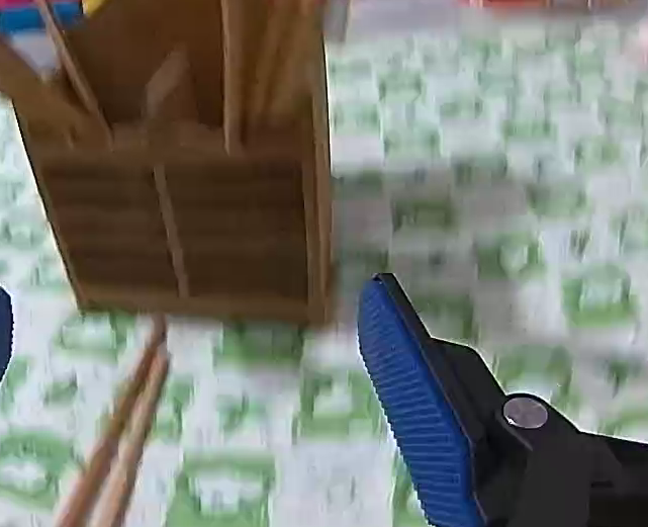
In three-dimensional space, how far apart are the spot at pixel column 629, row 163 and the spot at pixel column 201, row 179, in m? Around 0.314 m, point to point.
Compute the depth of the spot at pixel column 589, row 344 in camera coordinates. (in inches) 11.9 in from the camera.
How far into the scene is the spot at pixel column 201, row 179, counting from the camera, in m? Approximately 0.278 m.
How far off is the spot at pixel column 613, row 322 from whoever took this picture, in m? 0.310 m or so.
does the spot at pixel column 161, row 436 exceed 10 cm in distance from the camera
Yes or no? Yes.
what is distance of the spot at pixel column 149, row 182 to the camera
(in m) 0.282 m or so.
